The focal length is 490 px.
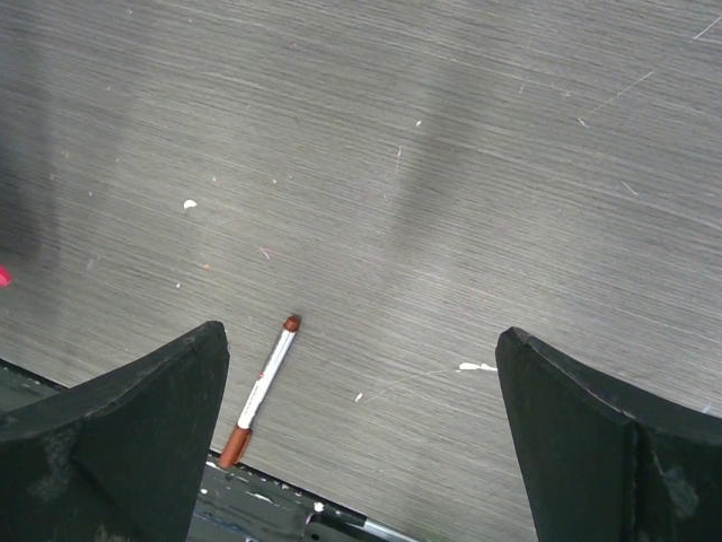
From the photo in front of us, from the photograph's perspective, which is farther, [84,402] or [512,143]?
[512,143]

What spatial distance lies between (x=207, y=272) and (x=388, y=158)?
158 millimetres

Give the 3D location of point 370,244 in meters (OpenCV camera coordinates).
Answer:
(0.007, -0.018, 0.328)

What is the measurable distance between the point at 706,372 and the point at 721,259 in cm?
7.2

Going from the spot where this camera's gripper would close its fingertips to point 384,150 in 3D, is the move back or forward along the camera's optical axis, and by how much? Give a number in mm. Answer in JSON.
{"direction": "forward", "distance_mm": 162}

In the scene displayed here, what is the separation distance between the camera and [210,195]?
1.137 ft

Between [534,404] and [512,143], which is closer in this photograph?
[534,404]

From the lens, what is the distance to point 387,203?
0.319 m

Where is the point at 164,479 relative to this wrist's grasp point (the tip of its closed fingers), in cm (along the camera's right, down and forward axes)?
(-4.2, 2.5, -4.5)

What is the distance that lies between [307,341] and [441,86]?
0.195 metres

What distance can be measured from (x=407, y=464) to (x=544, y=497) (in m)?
0.268

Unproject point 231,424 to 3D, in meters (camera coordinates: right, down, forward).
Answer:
(-0.103, 0.122, 0.389)

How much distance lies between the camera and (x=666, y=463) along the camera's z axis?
64mm

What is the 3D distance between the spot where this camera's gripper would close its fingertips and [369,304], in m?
0.189

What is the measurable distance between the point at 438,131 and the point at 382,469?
24.6 cm

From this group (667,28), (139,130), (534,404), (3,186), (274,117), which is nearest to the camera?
(534,404)

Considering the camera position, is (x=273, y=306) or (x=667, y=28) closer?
(x=667, y=28)

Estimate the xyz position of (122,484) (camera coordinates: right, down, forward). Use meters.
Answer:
(-0.043, 0.038, 0.087)

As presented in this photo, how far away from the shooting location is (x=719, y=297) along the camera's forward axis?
0.936ft

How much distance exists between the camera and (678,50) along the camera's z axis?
26.2 cm

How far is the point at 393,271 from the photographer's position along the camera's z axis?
1.078 ft

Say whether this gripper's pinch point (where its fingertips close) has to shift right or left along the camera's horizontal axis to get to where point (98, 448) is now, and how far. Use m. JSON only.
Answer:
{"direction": "left", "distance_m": 0.043}

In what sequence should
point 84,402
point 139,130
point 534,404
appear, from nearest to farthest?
point 84,402 < point 534,404 < point 139,130

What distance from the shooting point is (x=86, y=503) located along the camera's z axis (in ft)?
0.251

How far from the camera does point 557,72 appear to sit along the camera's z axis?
0.913 feet

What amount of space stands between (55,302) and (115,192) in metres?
0.114

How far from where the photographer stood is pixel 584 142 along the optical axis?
11.15 inches
